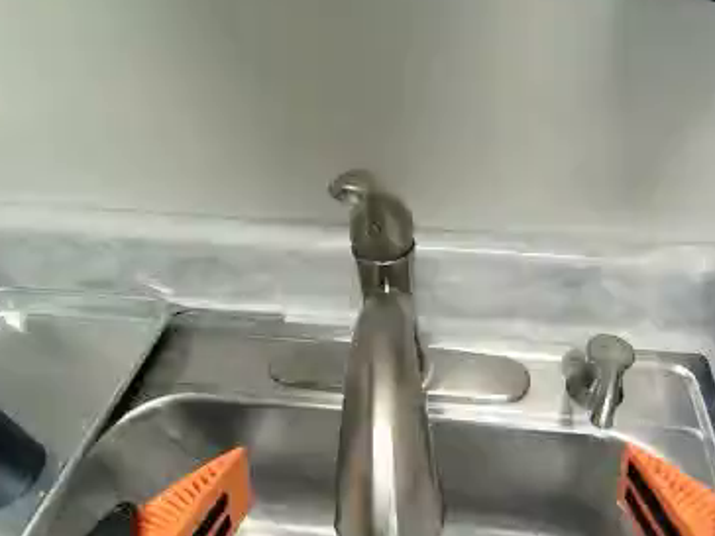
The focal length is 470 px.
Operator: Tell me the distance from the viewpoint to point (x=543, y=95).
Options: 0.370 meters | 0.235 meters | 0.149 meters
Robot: 0.370 meters
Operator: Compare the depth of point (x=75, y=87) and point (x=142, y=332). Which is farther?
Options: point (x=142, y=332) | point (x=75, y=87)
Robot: point (x=142, y=332)
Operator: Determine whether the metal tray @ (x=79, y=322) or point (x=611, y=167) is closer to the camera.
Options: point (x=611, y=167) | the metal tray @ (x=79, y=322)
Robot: point (x=611, y=167)
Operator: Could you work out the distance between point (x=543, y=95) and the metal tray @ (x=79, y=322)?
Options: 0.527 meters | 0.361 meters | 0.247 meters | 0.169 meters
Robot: 0.527 meters
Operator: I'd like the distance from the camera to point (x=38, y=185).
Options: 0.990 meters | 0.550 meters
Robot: 0.550 meters
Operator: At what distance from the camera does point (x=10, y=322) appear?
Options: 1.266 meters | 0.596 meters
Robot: 0.596 meters
